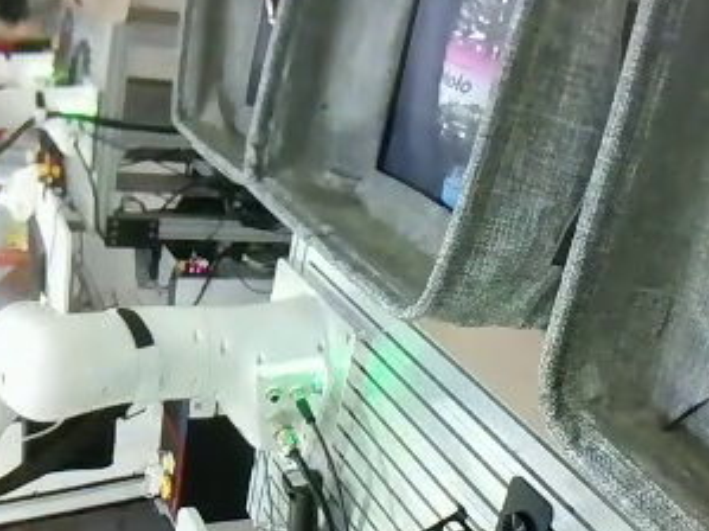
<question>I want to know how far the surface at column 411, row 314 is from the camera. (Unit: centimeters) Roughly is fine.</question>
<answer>Roughly 41 centimeters from the viewpoint.</answer>
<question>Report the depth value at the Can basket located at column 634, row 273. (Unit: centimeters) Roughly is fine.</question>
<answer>That's 36 centimeters.</answer>
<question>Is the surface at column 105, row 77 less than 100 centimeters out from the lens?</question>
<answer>no</answer>
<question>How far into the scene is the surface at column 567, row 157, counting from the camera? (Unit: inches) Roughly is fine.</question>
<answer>Looks like 15 inches.</answer>
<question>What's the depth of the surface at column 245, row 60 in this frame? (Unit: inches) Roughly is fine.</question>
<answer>Around 35 inches.</answer>
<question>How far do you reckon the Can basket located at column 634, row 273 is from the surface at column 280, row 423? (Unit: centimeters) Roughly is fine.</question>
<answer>Just about 70 centimeters.</answer>
